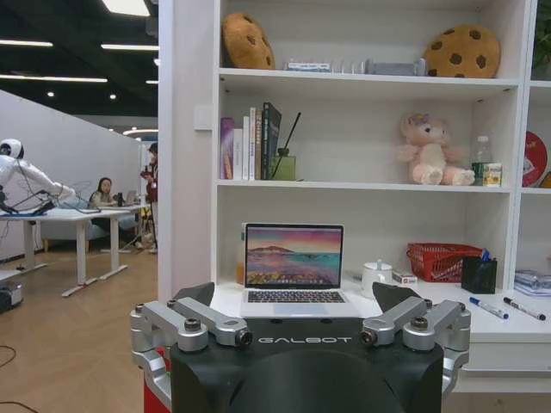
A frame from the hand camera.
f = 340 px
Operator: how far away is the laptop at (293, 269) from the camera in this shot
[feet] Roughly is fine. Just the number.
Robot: 3
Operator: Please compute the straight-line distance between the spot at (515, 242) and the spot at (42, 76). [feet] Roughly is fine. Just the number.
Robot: 20
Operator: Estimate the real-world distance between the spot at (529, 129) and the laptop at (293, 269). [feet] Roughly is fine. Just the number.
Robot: 4
